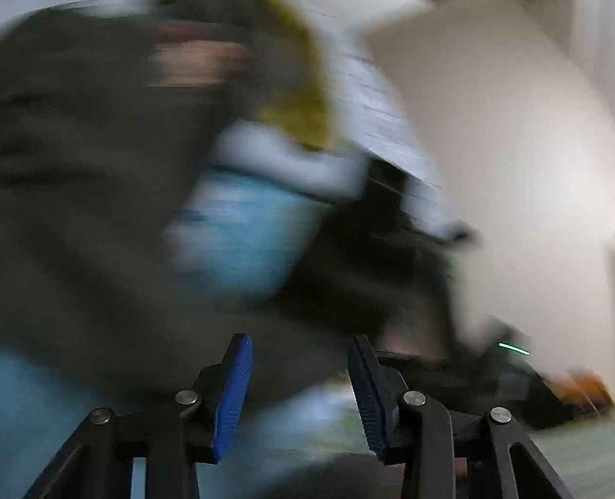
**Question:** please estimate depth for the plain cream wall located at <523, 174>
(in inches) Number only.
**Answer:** 53.1

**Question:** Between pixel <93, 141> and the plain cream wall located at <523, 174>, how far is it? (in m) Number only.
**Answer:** 1.875

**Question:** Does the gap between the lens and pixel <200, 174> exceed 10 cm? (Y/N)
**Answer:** Y

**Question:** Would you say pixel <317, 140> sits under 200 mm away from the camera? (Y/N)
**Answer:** N

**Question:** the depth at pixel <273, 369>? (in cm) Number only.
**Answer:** 33.8

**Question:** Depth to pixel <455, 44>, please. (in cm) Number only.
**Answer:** 158.5

